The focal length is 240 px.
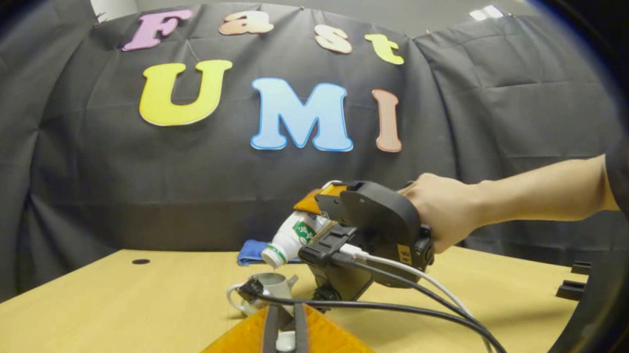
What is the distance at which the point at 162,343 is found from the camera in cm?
19.0

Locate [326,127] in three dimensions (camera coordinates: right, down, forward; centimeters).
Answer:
(4.9, -21.1, 87.6)

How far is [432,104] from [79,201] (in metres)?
1.596

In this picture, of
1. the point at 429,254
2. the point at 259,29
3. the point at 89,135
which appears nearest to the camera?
the point at 429,254

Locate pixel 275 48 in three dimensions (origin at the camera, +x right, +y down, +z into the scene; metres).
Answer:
(-0.149, -0.666, 0.915)

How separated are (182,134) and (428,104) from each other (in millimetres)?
1096

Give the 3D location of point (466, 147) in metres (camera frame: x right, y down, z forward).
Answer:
(0.718, -0.179, 0.936)

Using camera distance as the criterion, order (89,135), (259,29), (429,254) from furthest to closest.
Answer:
(259,29)
(89,135)
(429,254)

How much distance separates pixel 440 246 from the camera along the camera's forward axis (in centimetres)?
23.1

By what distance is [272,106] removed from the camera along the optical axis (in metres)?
0.829

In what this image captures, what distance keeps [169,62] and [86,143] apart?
1.637 feet

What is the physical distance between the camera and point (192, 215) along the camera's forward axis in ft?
2.271

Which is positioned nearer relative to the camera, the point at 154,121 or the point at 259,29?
the point at 154,121

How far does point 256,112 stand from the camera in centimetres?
80.7

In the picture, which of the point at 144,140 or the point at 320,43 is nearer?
the point at 144,140

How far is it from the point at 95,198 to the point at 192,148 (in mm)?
424

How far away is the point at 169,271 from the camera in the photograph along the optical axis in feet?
1.579

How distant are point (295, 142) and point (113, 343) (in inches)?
31.75

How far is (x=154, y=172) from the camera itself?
65.2 centimetres

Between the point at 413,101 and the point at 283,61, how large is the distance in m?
0.644

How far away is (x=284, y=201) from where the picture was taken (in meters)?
0.791

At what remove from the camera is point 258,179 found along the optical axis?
771 millimetres
